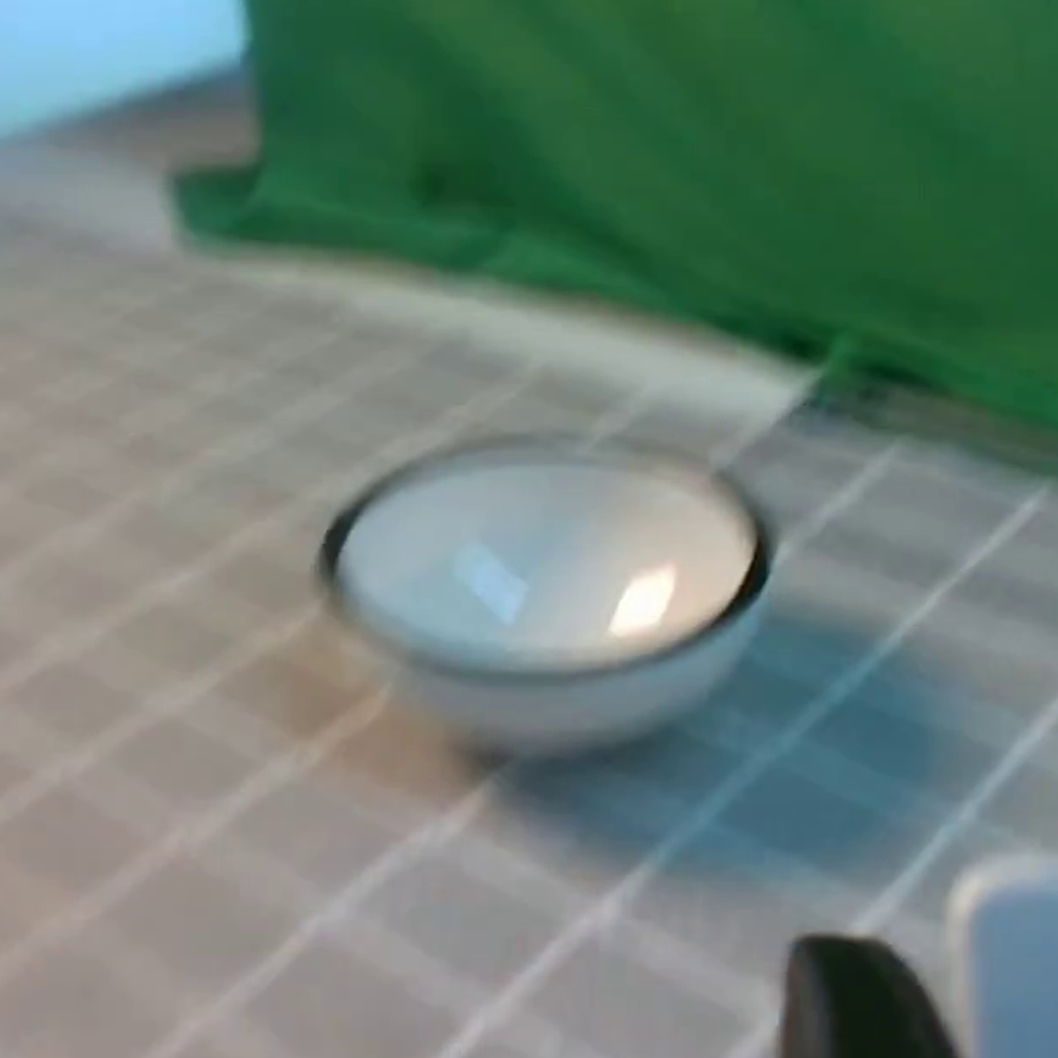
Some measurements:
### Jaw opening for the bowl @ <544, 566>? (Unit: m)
0.103 m

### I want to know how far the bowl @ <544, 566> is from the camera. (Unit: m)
0.418 m

